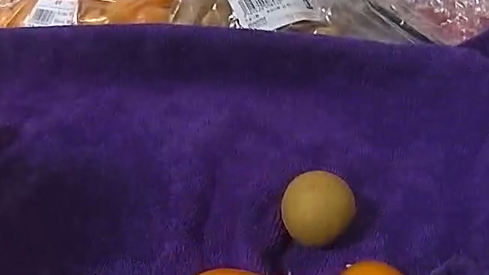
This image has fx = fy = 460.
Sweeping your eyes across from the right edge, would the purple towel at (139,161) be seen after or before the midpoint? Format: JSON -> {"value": "after"}
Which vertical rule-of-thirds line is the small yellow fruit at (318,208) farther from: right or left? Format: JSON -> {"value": "left"}
